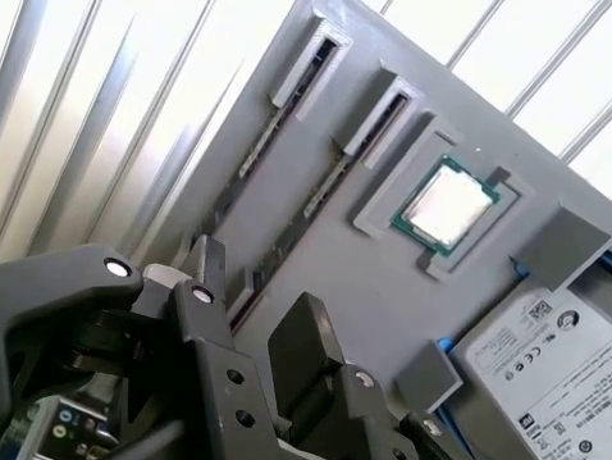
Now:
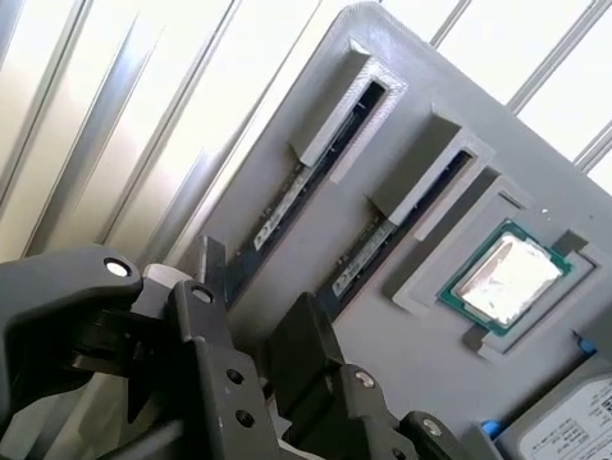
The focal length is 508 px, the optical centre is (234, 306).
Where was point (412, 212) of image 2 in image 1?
[363, 144]
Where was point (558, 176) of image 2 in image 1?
[486, 119]
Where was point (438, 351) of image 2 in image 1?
[396, 273]
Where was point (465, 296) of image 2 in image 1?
[413, 220]
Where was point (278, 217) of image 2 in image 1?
[257, 151]
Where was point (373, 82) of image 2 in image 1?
[326, 39]
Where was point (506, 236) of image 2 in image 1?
[443, 169]
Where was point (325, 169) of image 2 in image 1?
[292, 109]
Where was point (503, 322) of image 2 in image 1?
[446, 243]
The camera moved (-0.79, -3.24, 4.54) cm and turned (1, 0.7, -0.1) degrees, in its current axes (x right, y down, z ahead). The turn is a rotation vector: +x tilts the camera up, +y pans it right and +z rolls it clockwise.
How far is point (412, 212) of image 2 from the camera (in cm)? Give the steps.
In image 1: (363, 144)
Lens distortion: small
Without the rotation = (363, 144) rotated by (-1, -0.7, 0.1) degrees = (356, 154)
Shift in y = 154 − 212 = -58 px
Pixels from centre = 154 − 306 = -152 px
Depth = (focal length × move down − pixels from centre × move ahead) / shift = (508 × (-3.24) − (-152) × 4.54) / (-58) = (-1645.92 − (-690.08)) / (-58) = -955.84 / (-58) = 16.5 cm
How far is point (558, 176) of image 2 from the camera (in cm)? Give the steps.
In image 1: (486, 119)
Lens distortion: small
Without the rotation = (486, 119) rotated by (-1, -0.7, 0.1) degrees = (477, 131)
Shift in x = 477 − 558 = -81 px
Pixels from centre = 477 − 234 = 243 px
Depth = (focal length × move right − pixels from centre × move ahead) / shift = (508 × (-0.79) − 243 × 4.54) / (-81) = (-401.32 − 1103.22) / (-81) = -1504.54 / (-81) = 18.6 cm
